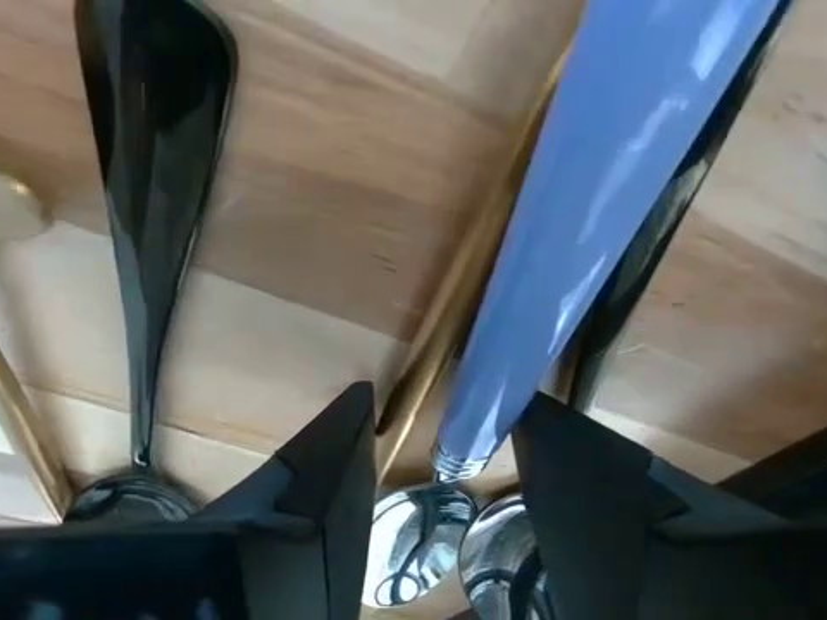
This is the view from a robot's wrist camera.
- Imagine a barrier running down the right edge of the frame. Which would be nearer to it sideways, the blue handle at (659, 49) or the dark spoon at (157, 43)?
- the blue handle
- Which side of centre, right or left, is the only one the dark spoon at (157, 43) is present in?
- left
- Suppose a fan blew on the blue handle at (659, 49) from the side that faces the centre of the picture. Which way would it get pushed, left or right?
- right
